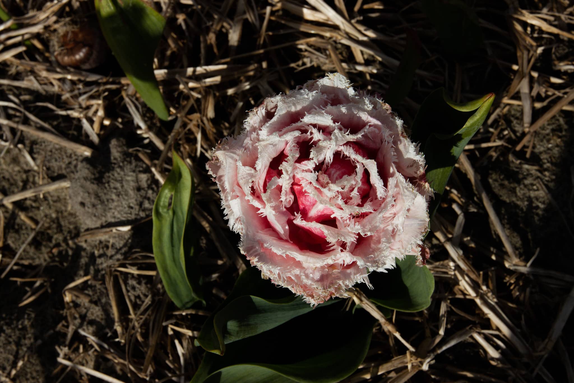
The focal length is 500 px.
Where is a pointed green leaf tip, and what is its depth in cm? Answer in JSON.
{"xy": [176, 236], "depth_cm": 24.1}
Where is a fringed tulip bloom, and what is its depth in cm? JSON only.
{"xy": [323, 189], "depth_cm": 17.4}
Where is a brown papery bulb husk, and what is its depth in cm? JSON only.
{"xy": [80, 46], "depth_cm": 30.1}
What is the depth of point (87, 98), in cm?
30.7
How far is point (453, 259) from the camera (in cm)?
26.2
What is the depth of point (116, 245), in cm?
28.5
